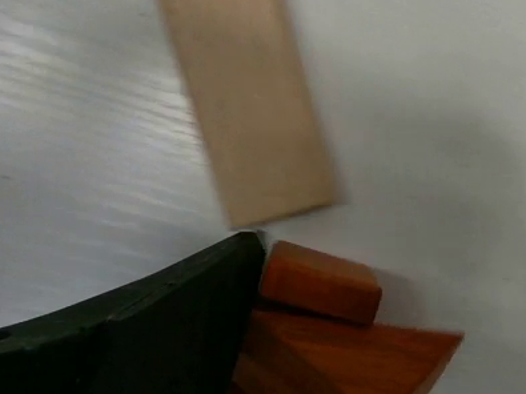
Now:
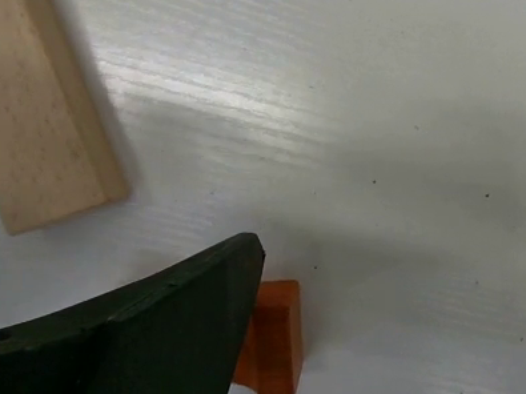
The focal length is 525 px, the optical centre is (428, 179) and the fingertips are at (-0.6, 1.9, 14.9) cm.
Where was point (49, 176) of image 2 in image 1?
[278, 172]
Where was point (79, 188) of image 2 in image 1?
[304, 187]
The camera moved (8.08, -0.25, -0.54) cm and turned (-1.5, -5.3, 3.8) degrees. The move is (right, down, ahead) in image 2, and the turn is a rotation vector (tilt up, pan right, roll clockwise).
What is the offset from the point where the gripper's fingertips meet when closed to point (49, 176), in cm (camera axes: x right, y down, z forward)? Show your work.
Same point in image 1: (278, 172)
Lens distortion: small
Without the rotation = (278, 172) rotated by (1.5, 5.3, -3.8) degrees = (329, 167)
Disparity in x = 329 − 49 = 280 px
Pixels from centre = 329 − 428 = -99 px
Depth = (focal length × move right − pixels from centre × move ahead) ÷ disparity = (525 × 8.08 − (-99) × (-0.54)) ÷ 280 = (4242 − 53.46) ÷ 280 = 4188.54 ÷ 280 = 15.0 cm
Right of the camera ≈ -11.0 cm
Down from the camera ≈ -0.1 cm
From the fingertips = (right, down, depth) − fingertips = (-11.0, -0.1, 15.0) − (-0.6, 1.9, 14.9) = (-10.4, -2.0, 0.1) cm
Between the fingers? no
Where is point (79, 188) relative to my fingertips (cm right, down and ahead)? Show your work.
Same point in image 1: (304, 187)
Lens distortion: small
Without the rotation = (304, 187) rotated by (1.5, 5.3, -3.8) degrees = (355, 180)
Disparity in x = 355 − 79 = 276 px
Pixels from centre = 355 − 428 = -73 px
Depth = (focal length × move right − pixels from centre × move ahead) ÷ disparity = (525 × 8.08 − (-73) × (-0.54)) ÷ 276 = (4242 − 39.42) ÷ 276 = 4202.58 ÷ 276 = 15.2 cm
Right of the camera ≈ -10.3 cm
Down from the camera ≈ 0.2 cm
From the fingertips = (right, down, depth) − fingertips = (-10.3, 0.2, 15.2) − (-0.6, 1.9, 14.9) = (-9.7, -1.7, 0.3) cm
Between the fingers? no
